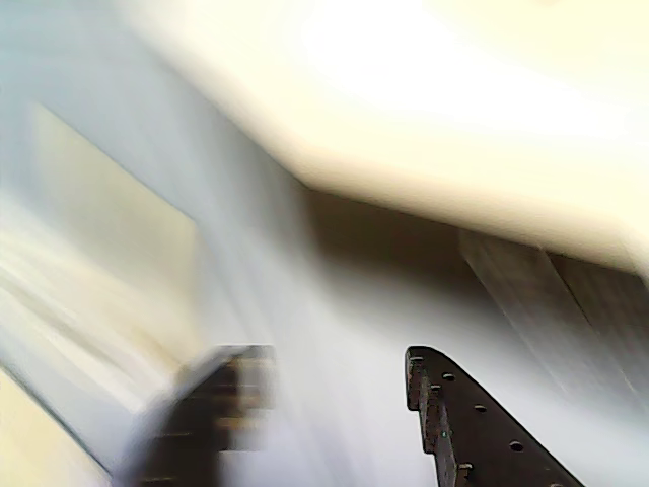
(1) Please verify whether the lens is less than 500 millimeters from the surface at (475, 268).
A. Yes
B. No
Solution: A. Yes
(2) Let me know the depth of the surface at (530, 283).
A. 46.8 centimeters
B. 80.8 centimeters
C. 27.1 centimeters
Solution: C. 27.1 centimeters
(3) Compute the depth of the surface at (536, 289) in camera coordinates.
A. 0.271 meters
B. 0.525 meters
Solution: A. 0.271 meters
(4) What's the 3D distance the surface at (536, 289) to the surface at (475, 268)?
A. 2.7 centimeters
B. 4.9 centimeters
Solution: A. 2.7 centimeters
